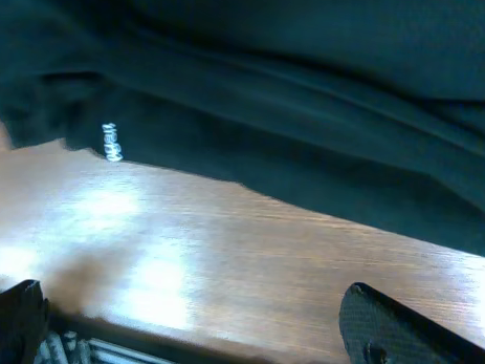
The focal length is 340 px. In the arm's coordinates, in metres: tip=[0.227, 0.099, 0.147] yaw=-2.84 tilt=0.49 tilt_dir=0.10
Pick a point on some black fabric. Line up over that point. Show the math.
Black fabric: pixel (336, 97)
Where the gripper would land: (296, 167)
Gap right in the picture ≈ 0.018 m
Gap up in the picture ≈ 0.045 m
Picture right, in the arm's axes = (cos(yaw), sin(yaw)) = (cos(-2.84), sin(-2.84)) = (-0.955, -0.297)
Picture up, in the arm's axes = (-sin(yaw), cos(yaw)) = (0.297, -0.955)
Move = gap right × picture right + gap up × picture up = 0.018 × (-0.955, -0.297) + 0.045 × (0.297, -0.955) = (-0.004, -0.048) m
Target = tip + move = (0.227, 0.099) + (-0.004, -0.048) = (0.223, 0.051) m
Distance to move = √((-0.004)² + (-0.048)²) = 0.048 m
Already lined up (within 0.02 m)? 0.048 ≥ 0.02, so no
